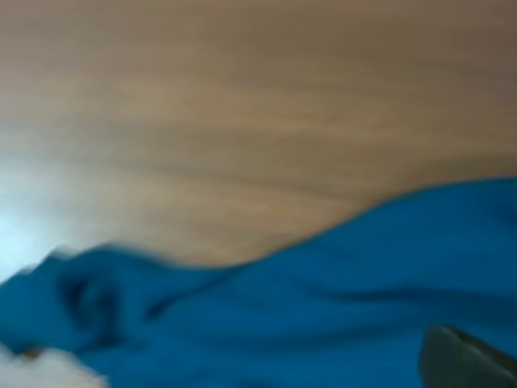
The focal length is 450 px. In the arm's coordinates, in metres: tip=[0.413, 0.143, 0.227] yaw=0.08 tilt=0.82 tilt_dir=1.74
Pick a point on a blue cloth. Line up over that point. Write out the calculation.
Blue cloth: at (270, 343)
Spot straight below the gripper: (244, 355)
Error right in the image ≈ 0.016 m
Error up in the image ≈ 0.008 m
Image right, in the arm's axes = (cos(yaw), sin(yaw)) = (cos(0.08), sin(0.08)) = (0.997, 0.080)
Image up, in the arm's axes = (-sin(yaw), cos(yaw)) = (-0.080, 0.997)
Move = error right * image right + error up * image up = 0.016 * (0.997, 0.080) + 0.008 * (-0.080, 0.997) = (0.015, 0.009) m
New position = tip + move = (0.413, 0.143) + (0.015, 0.009) = (0.428, 0.152) m
Distance to move = sqrt(0.015^2 + 0.009^2) = 0.017 m
Lined up already (within 0.02 m)? 0.017 < 0.02, so yes
